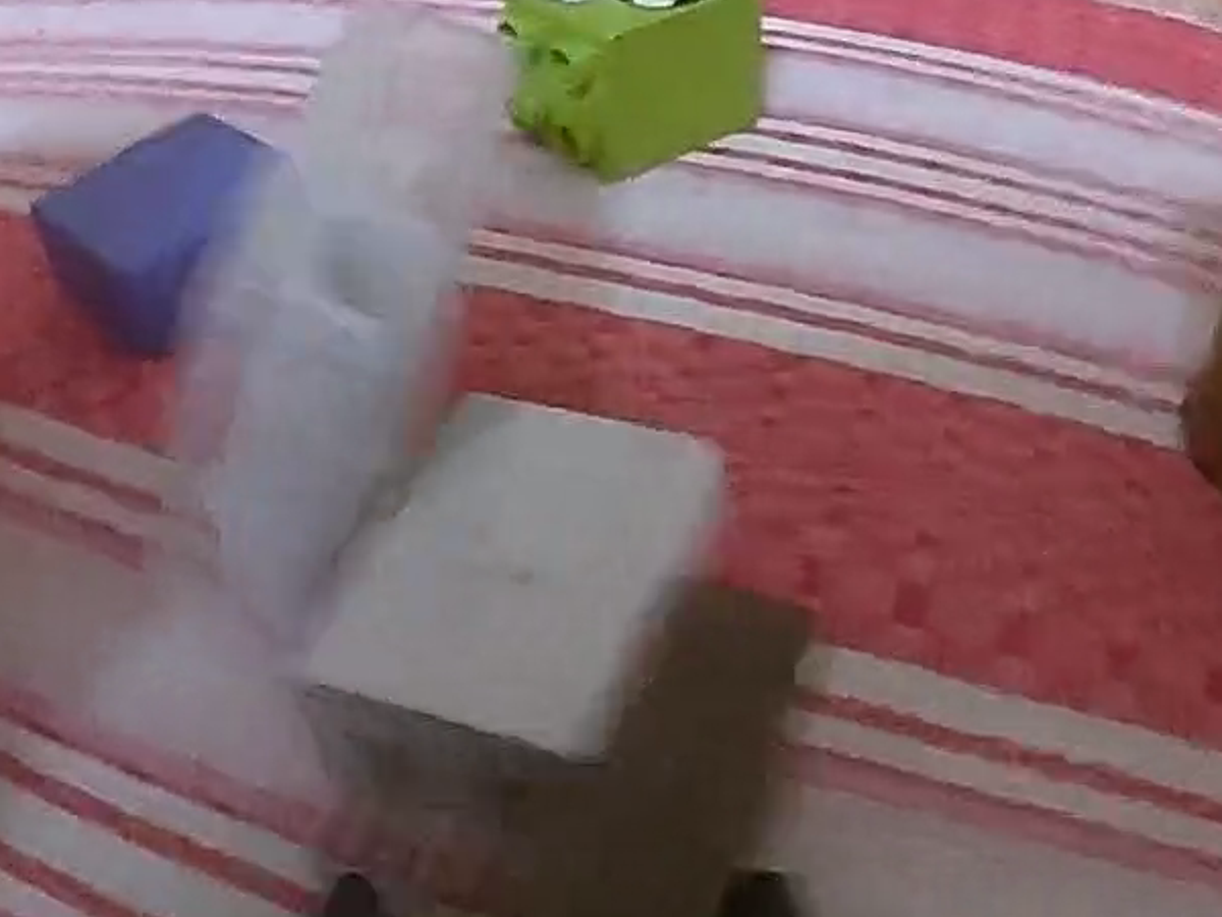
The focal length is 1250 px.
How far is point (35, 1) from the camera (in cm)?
32.0
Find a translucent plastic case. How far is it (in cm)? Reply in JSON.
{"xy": [343, 329], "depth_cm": 12.6}
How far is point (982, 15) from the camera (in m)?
0.270
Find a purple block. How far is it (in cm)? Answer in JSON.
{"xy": [149, 227], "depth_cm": 19.6}
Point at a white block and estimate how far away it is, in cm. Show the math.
Location: (516, 594)
Edge pixels: (373, 530), (670, 610)
Span in the image = √((670 - 373)² + (610 - 530)²) = 308 px
Actual span ≈ 3.4 cm
Distance = focal length · actual span / span in the image = 1250 · 3.4 / 308 = 13.8 cm
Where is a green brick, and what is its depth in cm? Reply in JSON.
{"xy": [638, 64], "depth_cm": 21.2}
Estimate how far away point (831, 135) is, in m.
0.234
